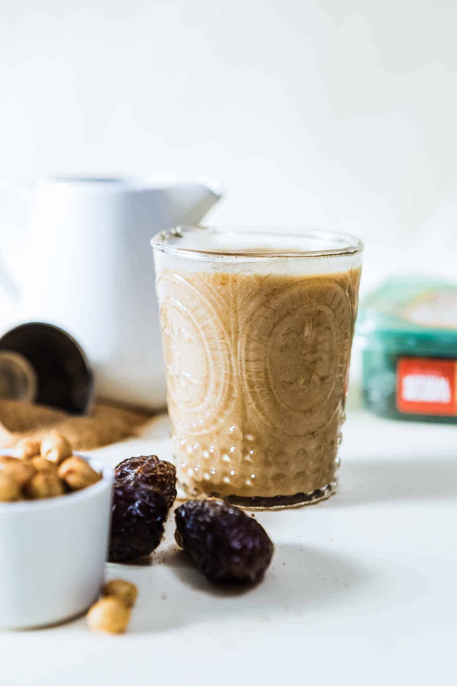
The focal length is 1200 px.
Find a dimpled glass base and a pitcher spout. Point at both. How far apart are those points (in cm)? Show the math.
Dimpled glass base: at (265, 500), depth ≈ 46.3 cm
Pitcher spout: at (193, 198), depth ≈ 56.5 cm
Offset in the image plane ≈ 13.2 cm
Depth offset = 56.5 - 46.3 = 10.2 cm
Total distance = sqrt(offset in the image plane^2 + depth offset^2) = sqrt(13.2^2 + 10.2^2) = 16.7 cm
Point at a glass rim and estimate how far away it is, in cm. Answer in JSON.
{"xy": [320, 234], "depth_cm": 49.9}
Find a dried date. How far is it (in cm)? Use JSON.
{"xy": [222, 541], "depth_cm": 39.5}
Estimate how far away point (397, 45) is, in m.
0.709
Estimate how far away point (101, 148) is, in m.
0.757
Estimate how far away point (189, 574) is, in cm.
41.0
